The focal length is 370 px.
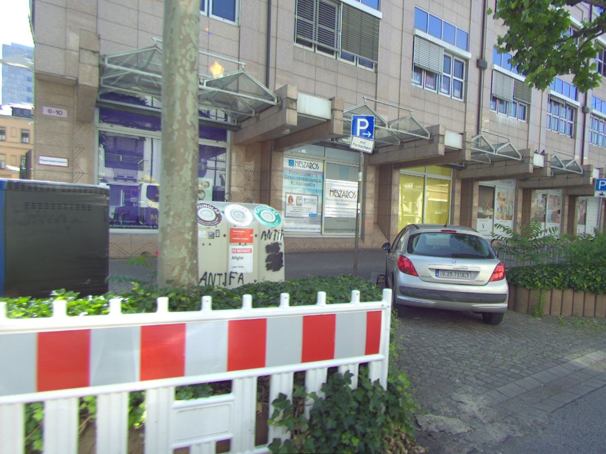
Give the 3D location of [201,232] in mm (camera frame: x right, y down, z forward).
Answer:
(-1436, 81, 5336)

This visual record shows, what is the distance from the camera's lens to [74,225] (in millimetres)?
4523

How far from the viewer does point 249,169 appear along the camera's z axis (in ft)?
41.1

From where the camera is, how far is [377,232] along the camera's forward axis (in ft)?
49.4

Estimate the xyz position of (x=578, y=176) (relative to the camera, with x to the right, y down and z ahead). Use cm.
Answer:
(1314, -233, 1741)

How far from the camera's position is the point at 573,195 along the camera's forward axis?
77.9ft

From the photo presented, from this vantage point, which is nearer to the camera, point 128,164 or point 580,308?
point 580,308

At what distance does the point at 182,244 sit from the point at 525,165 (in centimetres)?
1523

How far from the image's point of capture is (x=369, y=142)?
22.5ft

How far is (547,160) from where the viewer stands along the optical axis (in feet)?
49.7

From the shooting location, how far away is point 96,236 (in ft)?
15.2

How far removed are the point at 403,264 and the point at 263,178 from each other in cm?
768

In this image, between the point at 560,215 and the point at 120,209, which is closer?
the point at 120,209

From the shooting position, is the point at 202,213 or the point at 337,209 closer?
the point at 202,213

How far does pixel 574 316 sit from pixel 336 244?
8.27 metres

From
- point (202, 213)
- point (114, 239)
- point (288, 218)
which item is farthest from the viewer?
point (288, 218)

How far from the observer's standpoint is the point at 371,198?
576 inches

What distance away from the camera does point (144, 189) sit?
35.4 feet

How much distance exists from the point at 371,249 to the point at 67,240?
1077 cm

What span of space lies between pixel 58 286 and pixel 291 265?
18.7 feet

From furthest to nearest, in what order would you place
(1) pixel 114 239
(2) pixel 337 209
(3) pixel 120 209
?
1. (2) pixel 337 209
2. (3) pixel 120 209
3. (1) pixel 114 239

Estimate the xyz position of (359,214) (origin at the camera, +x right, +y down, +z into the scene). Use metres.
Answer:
(2.17, -0.47, 14.30)

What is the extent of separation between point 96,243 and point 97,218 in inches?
11.9
